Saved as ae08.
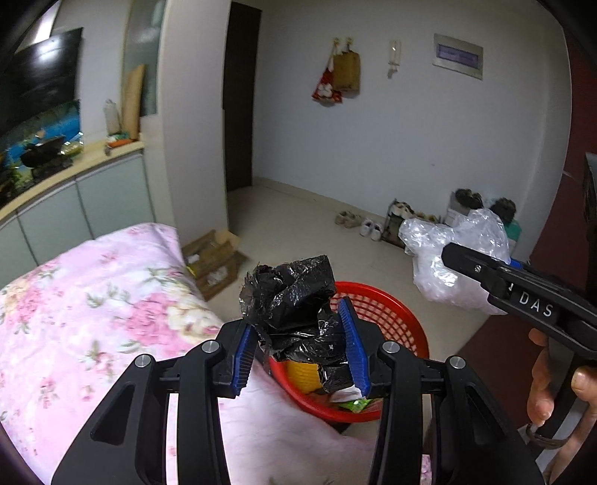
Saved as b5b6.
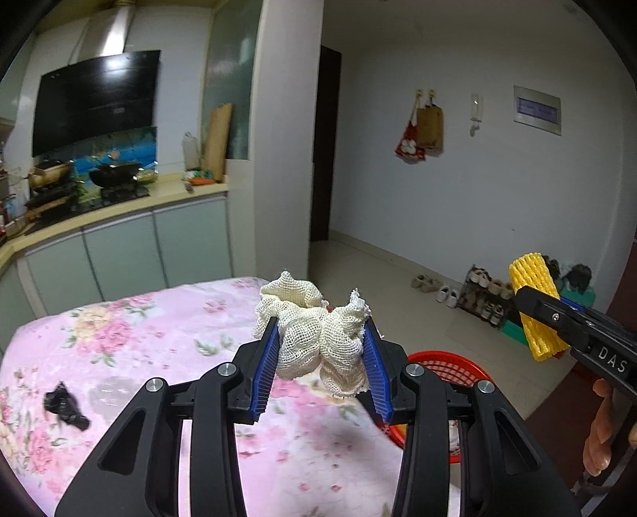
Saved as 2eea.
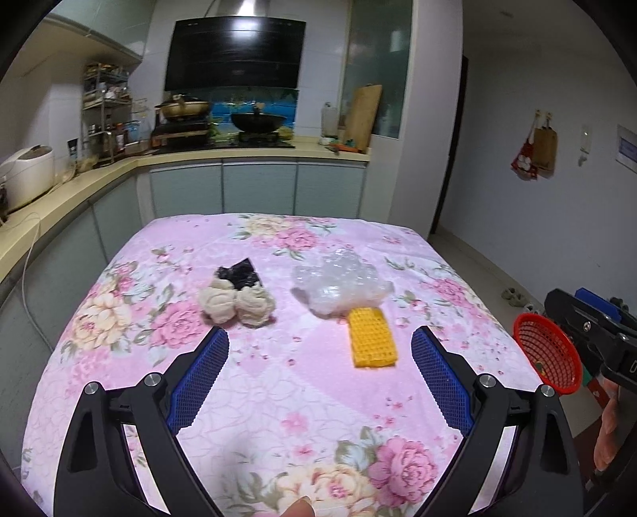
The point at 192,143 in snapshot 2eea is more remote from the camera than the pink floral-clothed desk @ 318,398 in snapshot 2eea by 838 millimeters.
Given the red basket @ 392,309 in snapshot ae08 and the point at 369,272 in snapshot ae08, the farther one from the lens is the point at 369,272 in snapshot ae08.
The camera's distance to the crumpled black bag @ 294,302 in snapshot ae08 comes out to 107 millimeters.
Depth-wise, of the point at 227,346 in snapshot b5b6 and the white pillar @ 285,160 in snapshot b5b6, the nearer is the point at 227,346 in snapshot b5b6.
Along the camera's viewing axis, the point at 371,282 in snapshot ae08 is 1306 millimeters out.
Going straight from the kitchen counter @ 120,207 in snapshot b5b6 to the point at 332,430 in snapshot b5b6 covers 1108 millimeters.
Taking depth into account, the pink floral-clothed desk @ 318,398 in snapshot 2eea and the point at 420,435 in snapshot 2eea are 106 millimeters apart.
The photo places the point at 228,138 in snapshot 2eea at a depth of 1298 millimeters.
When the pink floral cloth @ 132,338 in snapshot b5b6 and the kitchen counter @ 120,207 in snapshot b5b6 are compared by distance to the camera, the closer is the pink floral cloth.
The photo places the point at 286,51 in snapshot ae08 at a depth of 1512 millimeters.
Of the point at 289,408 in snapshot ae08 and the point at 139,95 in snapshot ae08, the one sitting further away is the point at 139,95 in snapshot ae08.
